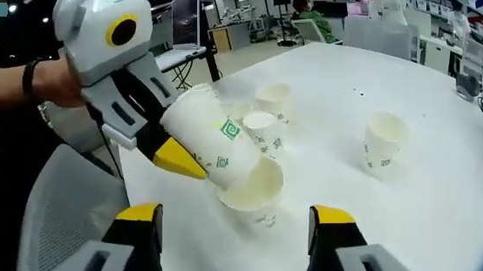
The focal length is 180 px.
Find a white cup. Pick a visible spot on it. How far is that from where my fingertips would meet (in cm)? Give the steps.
Where the fingertips would meet: pixel (249, 192), depth ≈ 12.8 cm
White cup: pixel (261, 125), depth ≈ 27.0 cm
Ahead = object depth − fingertip depth = 27.0 − 12.8 = 14.2 cm
Right of the fingertips ≈ 3.0 cm
Down from the fingertips ≈ -4.5 cm
Distance = √(ahead² + right² + down²) = √(14.2² + 3.0² + (-4.5)²) = 15.2 cm
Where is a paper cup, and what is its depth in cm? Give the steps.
Location: (195, 120)
Opposite edges: (178, 97), (246, 181)
Size in the image = √((246 − 178)² + (181 − 97)²) = 108 px
Actual size ≈ 9.1 cm
Distance = focal length × actual size / size in the image = 180 × 9.1 / 108 = 15.2 cm
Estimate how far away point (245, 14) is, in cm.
476.6
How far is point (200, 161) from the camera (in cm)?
14.5
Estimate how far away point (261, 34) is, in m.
4.818
